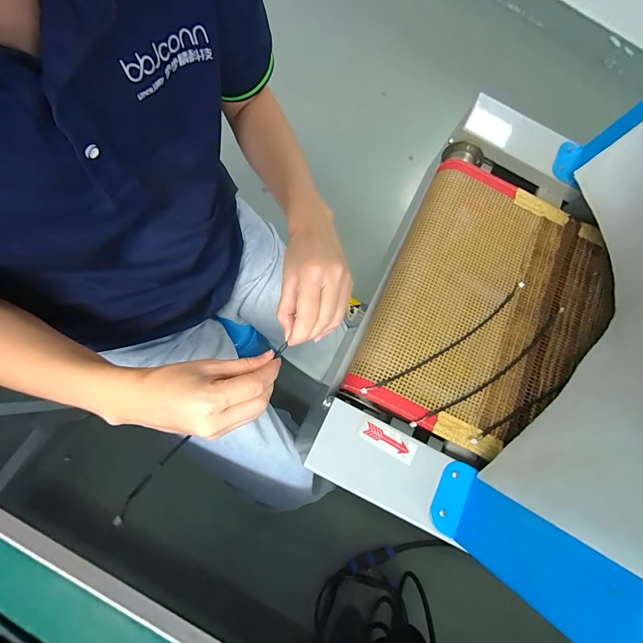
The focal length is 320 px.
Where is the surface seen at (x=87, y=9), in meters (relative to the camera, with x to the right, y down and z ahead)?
(-0.125, -0.166, 0.166)

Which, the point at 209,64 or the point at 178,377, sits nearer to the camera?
the point at 178,377

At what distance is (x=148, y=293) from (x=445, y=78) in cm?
236.7

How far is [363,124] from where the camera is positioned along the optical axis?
94.81 inches

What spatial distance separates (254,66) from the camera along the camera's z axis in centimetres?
31.8

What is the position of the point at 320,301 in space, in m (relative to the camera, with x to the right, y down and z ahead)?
(-0.001, -0.016, 0.258)

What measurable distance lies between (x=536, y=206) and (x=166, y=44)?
514 mm

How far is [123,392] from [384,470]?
10.96 inches

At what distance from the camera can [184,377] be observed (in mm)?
238

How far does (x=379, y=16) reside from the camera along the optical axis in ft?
6.293

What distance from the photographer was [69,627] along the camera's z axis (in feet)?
0.693

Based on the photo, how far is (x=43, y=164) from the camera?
21.4 centimetres

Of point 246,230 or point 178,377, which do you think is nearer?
point 178,377

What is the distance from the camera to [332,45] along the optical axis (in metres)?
2.112

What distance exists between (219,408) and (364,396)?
211 millimetres

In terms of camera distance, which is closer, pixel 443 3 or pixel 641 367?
pixel 641 367

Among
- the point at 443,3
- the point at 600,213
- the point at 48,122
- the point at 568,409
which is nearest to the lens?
the point at 48,122

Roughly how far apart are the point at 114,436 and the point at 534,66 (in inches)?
102.92

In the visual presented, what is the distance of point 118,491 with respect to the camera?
863mm

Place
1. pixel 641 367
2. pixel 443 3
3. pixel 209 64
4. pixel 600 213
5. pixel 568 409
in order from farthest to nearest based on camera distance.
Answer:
pixel 443 3
pixel 600 213
pixel 568 409
pixel 641 367
pixel 209 64

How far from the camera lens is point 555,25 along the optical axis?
5.221 ft

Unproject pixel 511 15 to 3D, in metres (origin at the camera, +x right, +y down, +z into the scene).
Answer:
(0.982, -1.580, 1.632)

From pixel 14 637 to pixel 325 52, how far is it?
2825mm
